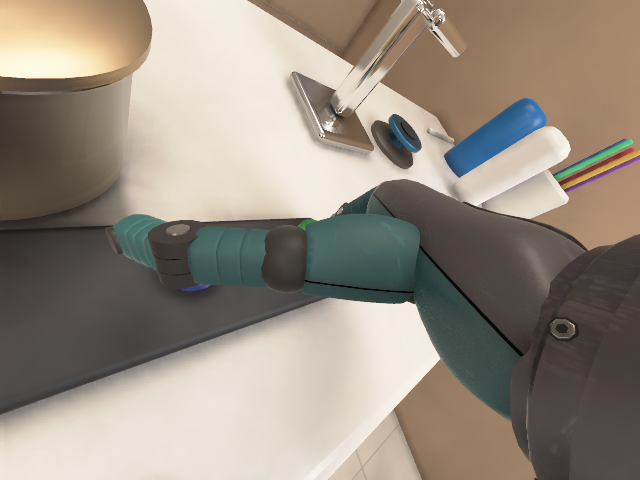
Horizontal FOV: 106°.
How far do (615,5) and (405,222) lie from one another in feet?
3.540

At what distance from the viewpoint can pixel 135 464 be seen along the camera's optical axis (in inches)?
4.64

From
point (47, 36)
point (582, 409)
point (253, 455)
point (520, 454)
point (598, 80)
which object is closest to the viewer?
point (582, 409)

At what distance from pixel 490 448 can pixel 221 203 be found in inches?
51.60

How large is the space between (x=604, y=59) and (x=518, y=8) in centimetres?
29.8

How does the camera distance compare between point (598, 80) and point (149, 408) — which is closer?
point (149, 408)

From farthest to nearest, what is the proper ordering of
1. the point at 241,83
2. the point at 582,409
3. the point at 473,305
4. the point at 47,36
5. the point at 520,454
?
the point at 520,454, the point at 241,83, the point at 47,36, the point at 473,305, the point at 582,409

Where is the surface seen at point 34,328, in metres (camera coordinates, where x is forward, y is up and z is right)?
(0.105, -0.038, -0.123)

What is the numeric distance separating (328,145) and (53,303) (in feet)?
1.086

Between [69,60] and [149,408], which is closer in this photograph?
[69,60]

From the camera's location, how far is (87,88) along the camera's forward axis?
0.306ft

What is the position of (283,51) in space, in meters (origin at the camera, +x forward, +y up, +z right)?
(0.412, 0.319, -0.062)

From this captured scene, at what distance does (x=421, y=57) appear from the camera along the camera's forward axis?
3.199 feet

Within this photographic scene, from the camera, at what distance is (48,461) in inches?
4.09

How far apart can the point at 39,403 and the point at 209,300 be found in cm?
7.9

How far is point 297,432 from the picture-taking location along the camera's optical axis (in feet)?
0.545

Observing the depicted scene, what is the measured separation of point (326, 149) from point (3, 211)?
30.9 centimetres

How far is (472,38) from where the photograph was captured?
0.846 meters

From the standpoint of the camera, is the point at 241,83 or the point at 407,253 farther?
the point at 241,83

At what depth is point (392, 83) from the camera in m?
1.074

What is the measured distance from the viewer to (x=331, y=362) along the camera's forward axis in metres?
0.205

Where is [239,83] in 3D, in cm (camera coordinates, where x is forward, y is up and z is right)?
(30.0, 19.3, -9.9)

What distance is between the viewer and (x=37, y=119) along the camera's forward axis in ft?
0.304
